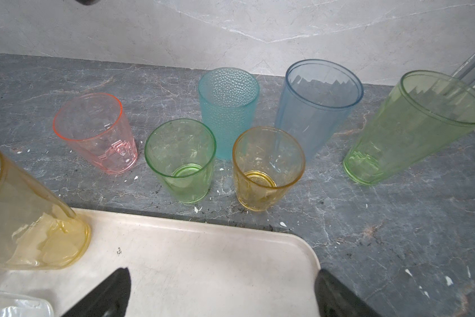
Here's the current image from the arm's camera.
<question>Turn this picture through a full turn: is the tall green tumbler near x=433, y=96 then on the right or left of it?</question>
<answer>right</answer>
<question>If a crop box centered on the tall green tumbler near x=433, y=96 were slid until it was centered on the pale blue tumbler near x=225, y=118, would it slide right or left?</question>
<answer>left</answer>
